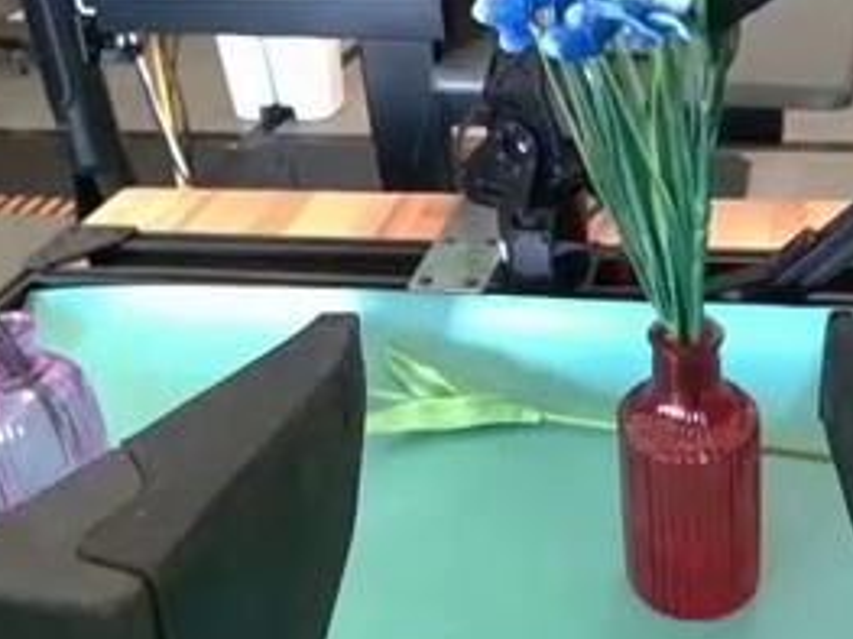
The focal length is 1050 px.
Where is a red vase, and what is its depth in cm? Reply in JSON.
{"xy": [685, 413], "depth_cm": 41.9}
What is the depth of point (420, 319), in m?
0.63
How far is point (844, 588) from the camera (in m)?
0.44
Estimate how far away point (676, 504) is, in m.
0.42
